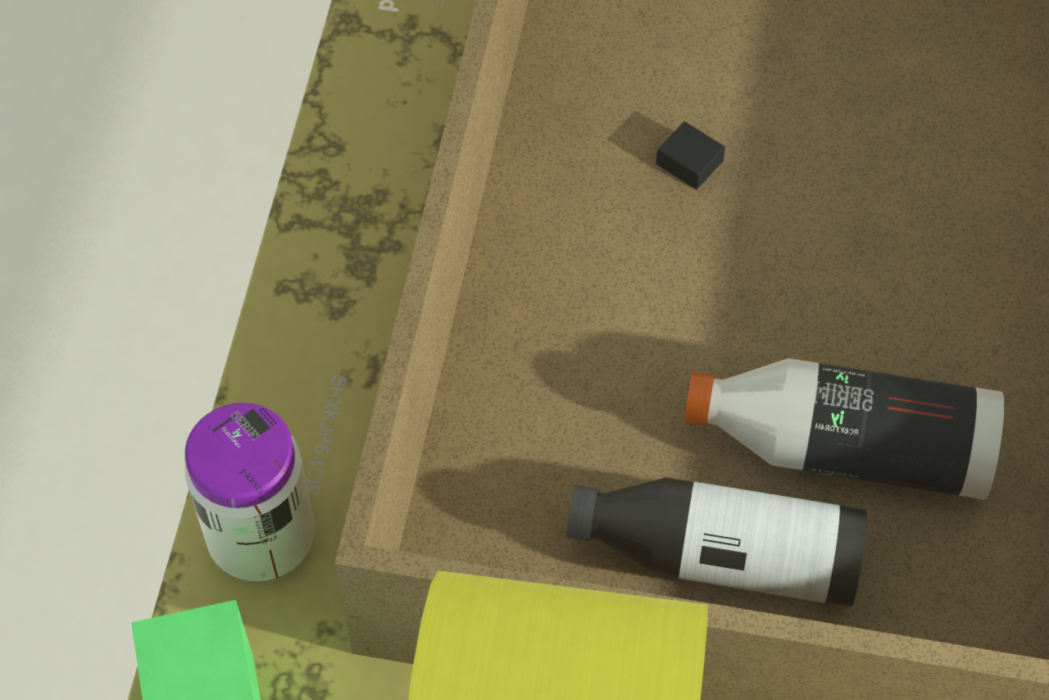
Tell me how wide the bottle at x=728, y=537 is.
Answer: 0.053 m or so.
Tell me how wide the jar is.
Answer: 0.060 m or so.
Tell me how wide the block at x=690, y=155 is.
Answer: 0.036 m or so.
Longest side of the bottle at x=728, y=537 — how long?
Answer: Approximately 0.161 m.
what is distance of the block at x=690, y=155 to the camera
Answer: Around 1.300 m.
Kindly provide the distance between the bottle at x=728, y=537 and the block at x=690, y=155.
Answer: It's about 0.281 m.
